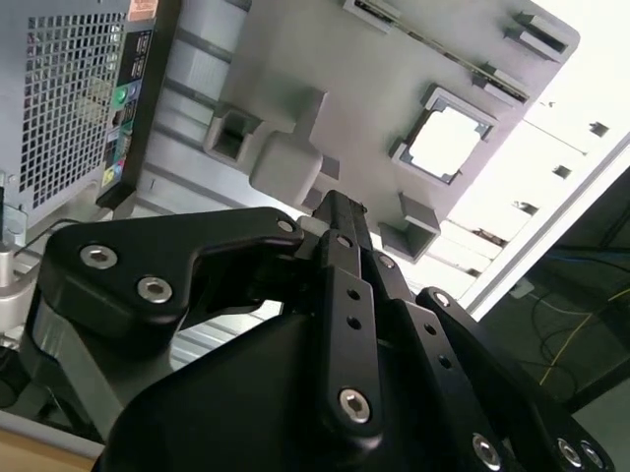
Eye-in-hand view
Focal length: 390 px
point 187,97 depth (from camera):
12.5 inches
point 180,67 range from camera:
12.0 inches
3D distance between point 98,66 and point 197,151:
4.6 inches
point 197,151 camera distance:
13.4 inches
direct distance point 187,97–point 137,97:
1.5 inches
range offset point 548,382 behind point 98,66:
55.2 inches
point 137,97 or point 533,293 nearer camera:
point 137,97
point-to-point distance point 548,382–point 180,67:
74.2 inches
